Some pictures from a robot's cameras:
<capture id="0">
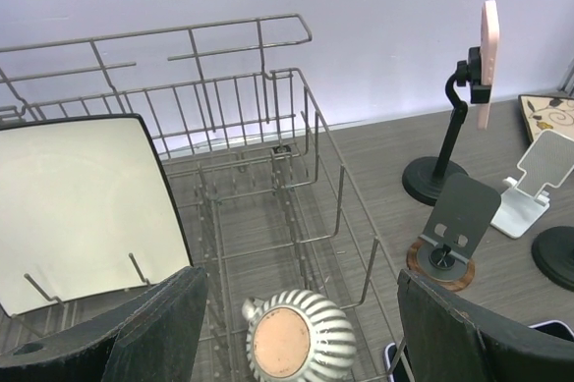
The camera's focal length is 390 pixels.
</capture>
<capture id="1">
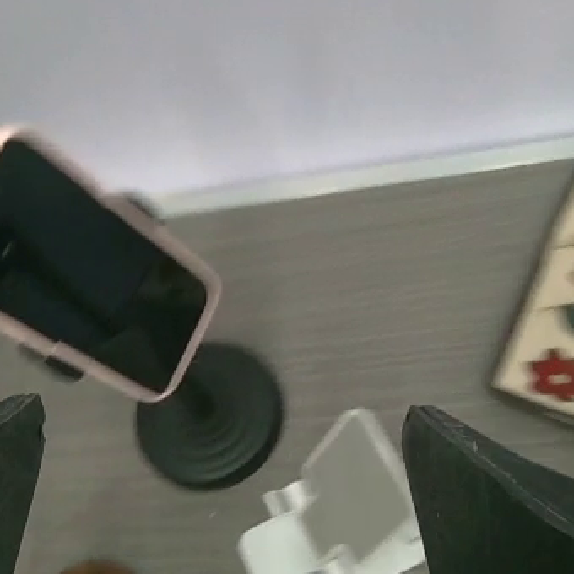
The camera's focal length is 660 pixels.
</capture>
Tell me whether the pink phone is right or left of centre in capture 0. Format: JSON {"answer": "right"}
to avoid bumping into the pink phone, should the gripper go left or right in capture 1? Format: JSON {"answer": "right"}
